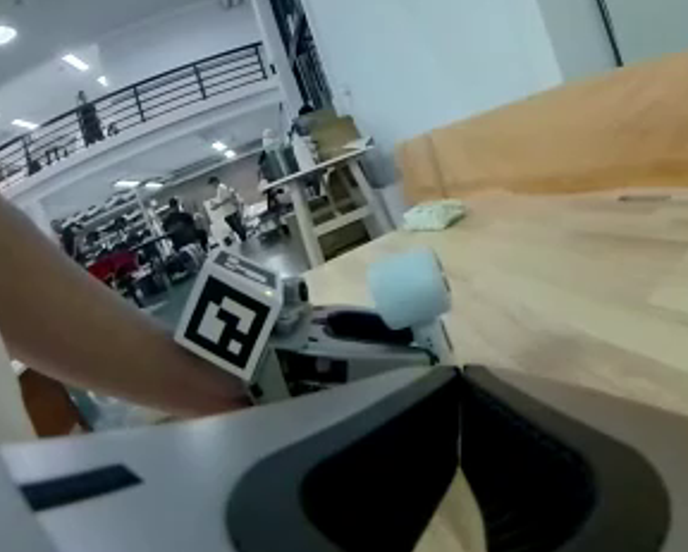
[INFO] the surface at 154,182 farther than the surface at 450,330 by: 500.0 centimeters
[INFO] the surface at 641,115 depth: 49.2 centimeters
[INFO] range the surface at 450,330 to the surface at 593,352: 21.0 centimeters
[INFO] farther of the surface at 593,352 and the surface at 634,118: the surface at 634,118
